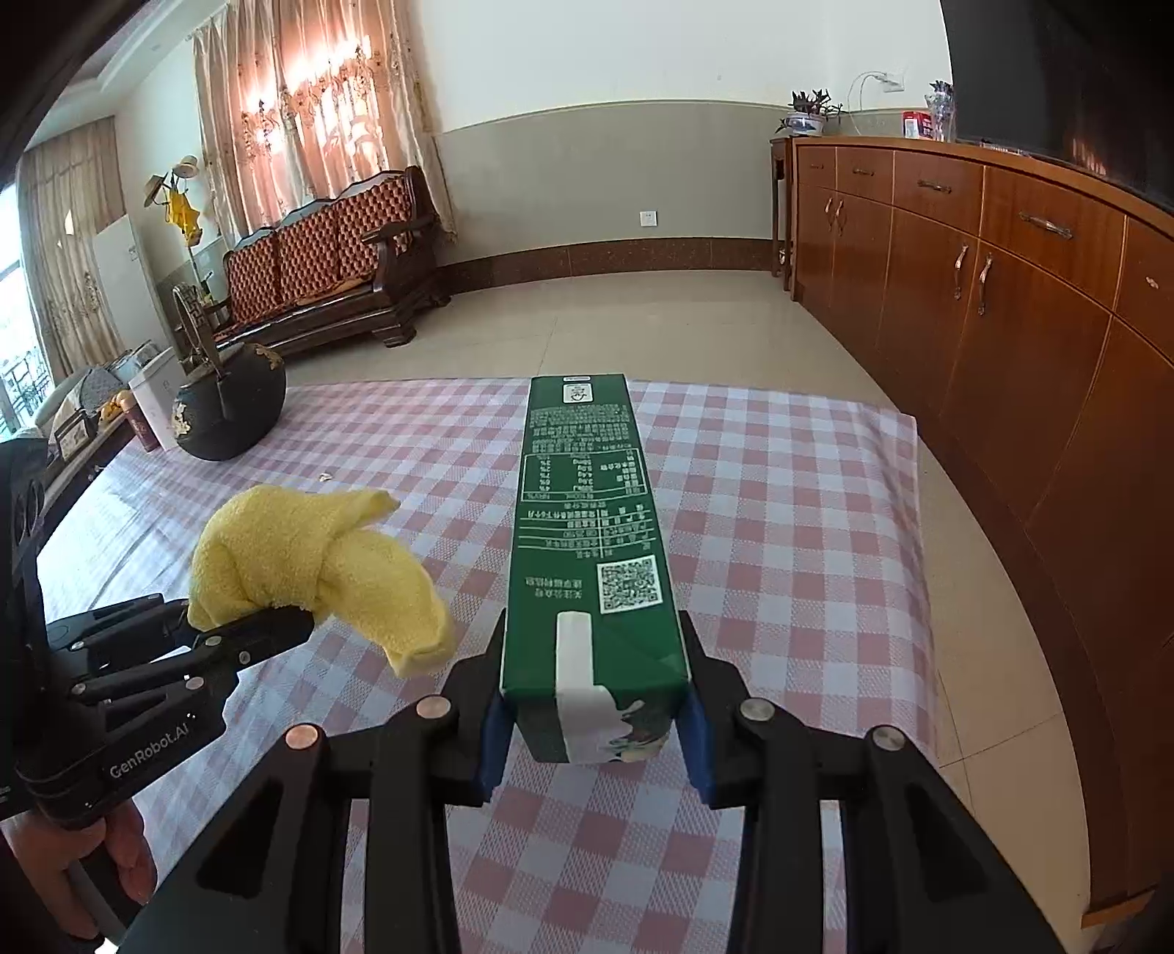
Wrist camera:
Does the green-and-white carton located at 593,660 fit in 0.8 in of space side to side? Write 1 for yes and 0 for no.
0
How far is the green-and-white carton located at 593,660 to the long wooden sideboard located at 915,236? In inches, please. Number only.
49.7
